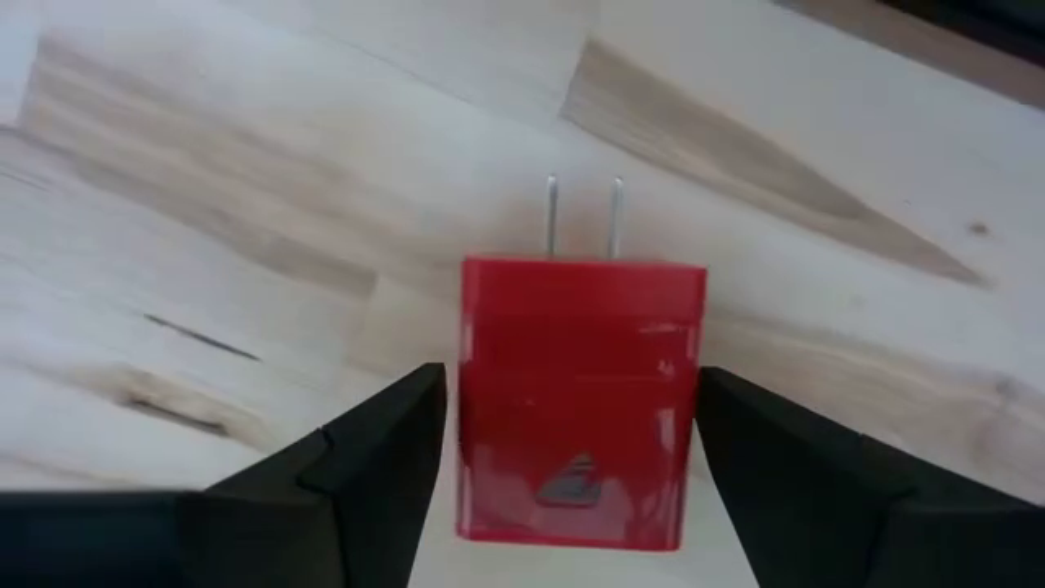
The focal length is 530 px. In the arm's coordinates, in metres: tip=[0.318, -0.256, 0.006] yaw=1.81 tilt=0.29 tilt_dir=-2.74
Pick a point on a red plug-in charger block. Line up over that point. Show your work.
Red plug-in charger block: pixel (583, 400)
Where the gripper would land: (573, 386)
Offset right in the image: about 0.001 m
Offset up in the image: about 0.000 m
Image right, in the arm's axes = (cos(yaw), sin(yaw)) = (cos(1.81), sin(1.81)) = (-0.237, 0.972)
Image up, in the arm's axes = (-sin(yaw), cos(yaw)) = (-0.972, -0.237)
Move = offset right * image right + offset up * image up = 0.001 * (-0.237, 0.972) + 0.000 * (-0.972, -0.237) = (0.000, 0.001) m
Goal = tip + move = (0.318, -0.256) + (0.000, 0.001) = (0.318, -0.255) m
Distance to move = sqrt(0.000^2 + 0.001^2) = 0.001 m
Lined up to begin with (within 0.02 m)? 0.001 < 0.02, so yes
